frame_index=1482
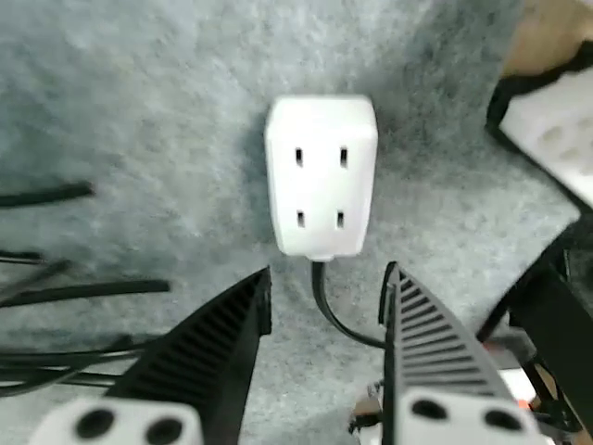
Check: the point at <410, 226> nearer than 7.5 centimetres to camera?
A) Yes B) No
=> B
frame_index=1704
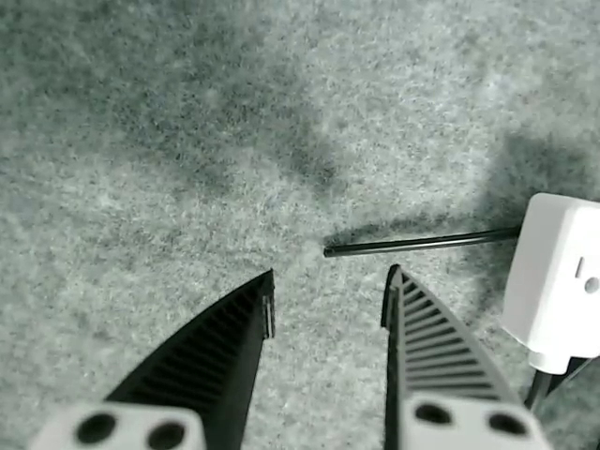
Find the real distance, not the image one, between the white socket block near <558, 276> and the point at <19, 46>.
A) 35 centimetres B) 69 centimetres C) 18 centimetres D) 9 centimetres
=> C
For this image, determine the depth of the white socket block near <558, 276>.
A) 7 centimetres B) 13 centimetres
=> B
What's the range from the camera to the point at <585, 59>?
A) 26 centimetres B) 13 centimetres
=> B
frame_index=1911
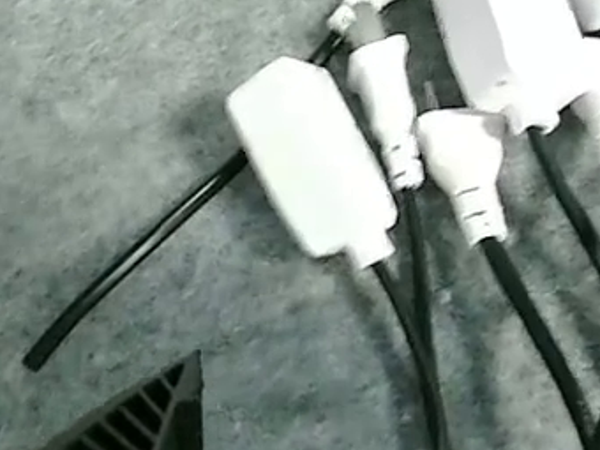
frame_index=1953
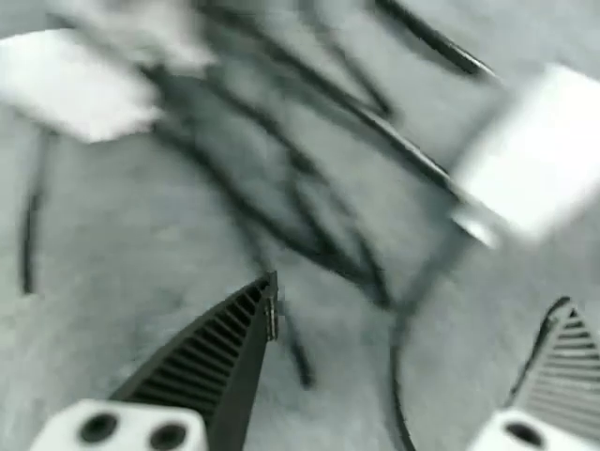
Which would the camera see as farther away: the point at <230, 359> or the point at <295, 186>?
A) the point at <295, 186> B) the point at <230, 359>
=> A
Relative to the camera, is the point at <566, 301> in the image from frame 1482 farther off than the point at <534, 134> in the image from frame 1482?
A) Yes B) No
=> A
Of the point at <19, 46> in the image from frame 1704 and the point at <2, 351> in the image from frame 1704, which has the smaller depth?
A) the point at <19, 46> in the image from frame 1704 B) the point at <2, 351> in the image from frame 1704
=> A
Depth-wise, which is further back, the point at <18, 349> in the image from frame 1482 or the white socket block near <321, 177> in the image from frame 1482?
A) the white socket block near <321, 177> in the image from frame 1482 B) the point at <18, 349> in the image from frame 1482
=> B
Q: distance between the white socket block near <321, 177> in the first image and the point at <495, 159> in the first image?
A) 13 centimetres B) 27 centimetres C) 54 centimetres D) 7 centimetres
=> D
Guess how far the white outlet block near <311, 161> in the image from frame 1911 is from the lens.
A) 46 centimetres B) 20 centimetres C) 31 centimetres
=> B
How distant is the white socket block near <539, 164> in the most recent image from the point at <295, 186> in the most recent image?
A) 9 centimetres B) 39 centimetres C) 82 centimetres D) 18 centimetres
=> A
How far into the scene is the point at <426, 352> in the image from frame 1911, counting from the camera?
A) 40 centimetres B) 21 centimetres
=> B
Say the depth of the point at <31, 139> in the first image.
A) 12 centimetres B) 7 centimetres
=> A
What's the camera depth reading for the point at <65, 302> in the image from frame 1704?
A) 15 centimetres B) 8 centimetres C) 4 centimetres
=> A
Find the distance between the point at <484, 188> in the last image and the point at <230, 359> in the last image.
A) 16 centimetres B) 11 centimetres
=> B
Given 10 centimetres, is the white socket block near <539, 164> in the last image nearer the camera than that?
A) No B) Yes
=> A
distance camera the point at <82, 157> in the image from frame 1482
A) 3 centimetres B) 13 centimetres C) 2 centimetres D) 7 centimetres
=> B
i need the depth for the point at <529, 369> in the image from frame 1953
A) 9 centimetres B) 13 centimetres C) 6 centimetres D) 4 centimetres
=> A
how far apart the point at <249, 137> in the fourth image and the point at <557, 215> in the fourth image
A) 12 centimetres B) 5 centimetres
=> A
